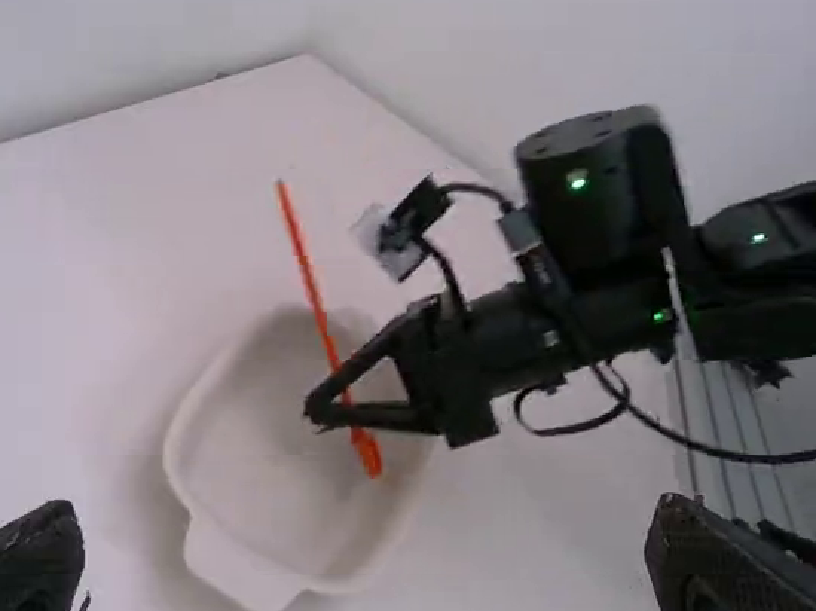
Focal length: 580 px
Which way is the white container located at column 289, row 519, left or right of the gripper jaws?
Left.
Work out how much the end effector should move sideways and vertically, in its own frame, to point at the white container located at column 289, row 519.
Left: 4.5 centimeters, then down: 18.9 centimeters.
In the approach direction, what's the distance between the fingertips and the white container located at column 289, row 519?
18.8 centimeters.
